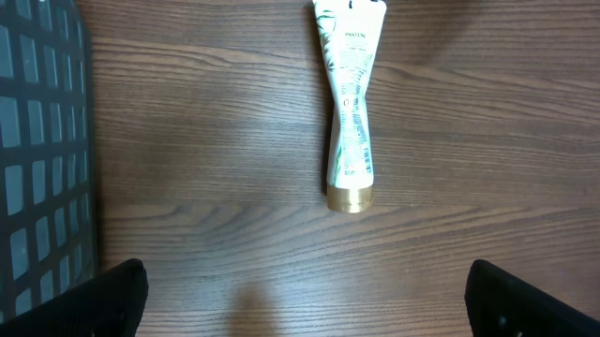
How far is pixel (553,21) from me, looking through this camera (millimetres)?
approximately 362 mm
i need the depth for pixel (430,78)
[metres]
approximately 0.345 m
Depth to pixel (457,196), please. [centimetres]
approximately 37.2 cm
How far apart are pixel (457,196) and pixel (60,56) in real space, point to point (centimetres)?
approximately 41.1 cm
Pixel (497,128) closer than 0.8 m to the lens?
yep
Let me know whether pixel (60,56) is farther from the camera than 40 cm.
nope
